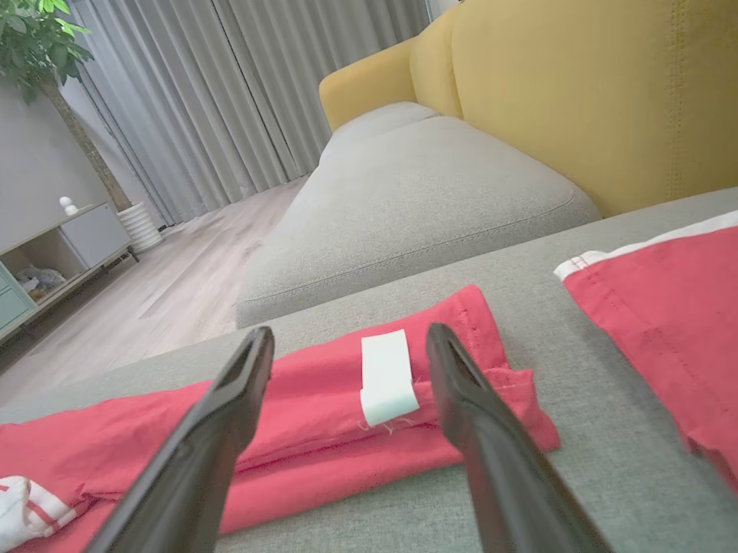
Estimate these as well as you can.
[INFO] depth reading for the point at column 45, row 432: 26.0 cm.
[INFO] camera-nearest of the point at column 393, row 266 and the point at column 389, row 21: The point at column 393, row 266.
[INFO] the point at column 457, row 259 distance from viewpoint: 51.4 cm.
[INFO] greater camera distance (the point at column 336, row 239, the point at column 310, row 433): The point at column 336, row 239.
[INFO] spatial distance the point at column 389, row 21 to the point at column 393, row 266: 326.9 cm.
